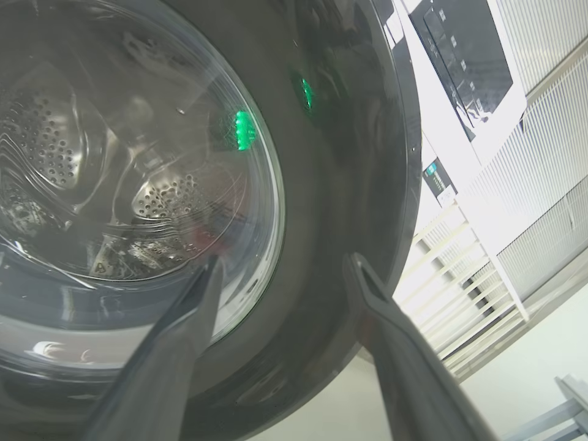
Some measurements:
hey which is further back, the point at (440, 22) or the point at (481, 90)
=> the point at (481, 90)
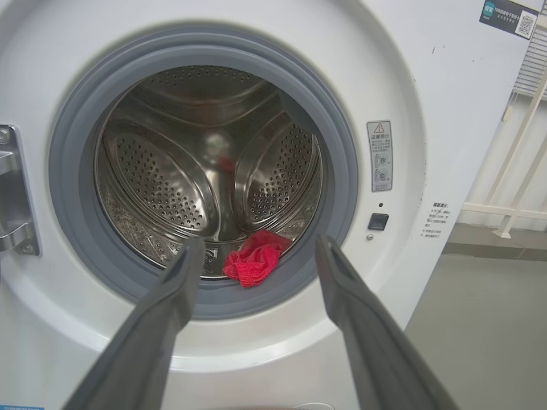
hey which is further back, the point at (270, 134) or the point at (40, 132)
=> the point at (270, 134)
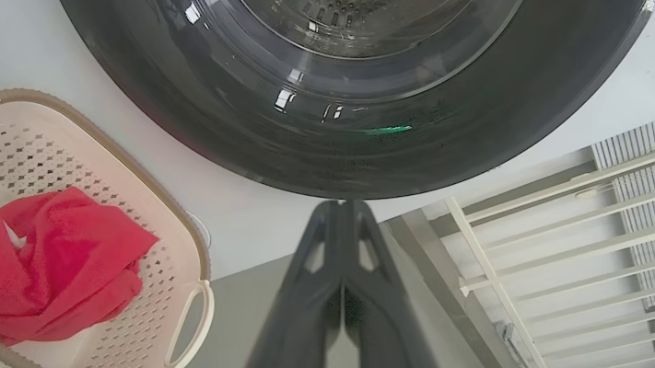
hey which is further back, the point at (430, 146) or the white railing @ (579, 260)
=> the white railing @ (579, 260)
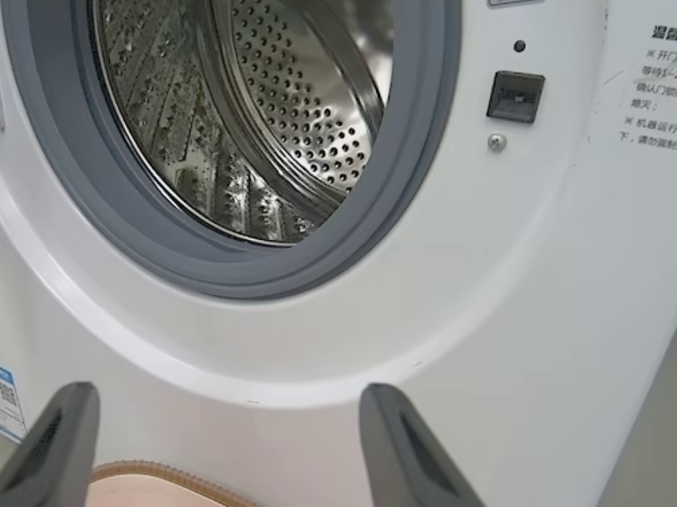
hey which is further back, the point at (516, 189) or the steel drum @ (276, 82)
=> the steel drum @ (276, 82)
